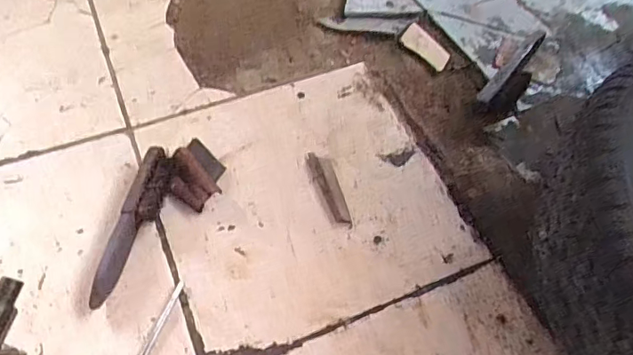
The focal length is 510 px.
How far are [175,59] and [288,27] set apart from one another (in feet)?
0.68

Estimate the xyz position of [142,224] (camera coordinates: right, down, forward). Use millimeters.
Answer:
(-229, 61, 676)

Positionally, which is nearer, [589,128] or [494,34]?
[589,128]

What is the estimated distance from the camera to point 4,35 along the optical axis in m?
0.89

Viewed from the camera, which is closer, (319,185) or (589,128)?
(589,128)

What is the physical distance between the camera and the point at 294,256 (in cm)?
67.9

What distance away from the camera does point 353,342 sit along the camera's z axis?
0.62 meters

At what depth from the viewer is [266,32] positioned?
2.979ft

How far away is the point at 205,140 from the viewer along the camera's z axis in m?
0.77

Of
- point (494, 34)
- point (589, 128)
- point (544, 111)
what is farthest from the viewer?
point (494, 34)

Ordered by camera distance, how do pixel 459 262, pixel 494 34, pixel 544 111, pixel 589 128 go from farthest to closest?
pixel 494 34 > pixel 544 111 > pixel 459 262 > pixel 589 128

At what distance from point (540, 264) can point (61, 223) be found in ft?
2.01

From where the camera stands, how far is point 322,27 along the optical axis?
92.6 cm

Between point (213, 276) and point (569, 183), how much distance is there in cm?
44.5

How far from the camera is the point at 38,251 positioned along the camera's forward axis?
26.16 inches

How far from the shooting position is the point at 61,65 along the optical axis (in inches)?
33.47

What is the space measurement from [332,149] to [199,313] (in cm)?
30.5

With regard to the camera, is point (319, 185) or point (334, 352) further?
point (319, 185)

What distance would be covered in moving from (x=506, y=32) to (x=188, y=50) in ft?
1.83

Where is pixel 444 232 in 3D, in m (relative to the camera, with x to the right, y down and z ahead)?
(0.175, 0.076, 0.705)

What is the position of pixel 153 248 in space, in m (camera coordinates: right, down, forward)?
(-0.214, 0.093, 0.675)

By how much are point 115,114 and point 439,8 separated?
0.60 metres

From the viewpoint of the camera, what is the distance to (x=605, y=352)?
1.608 feet
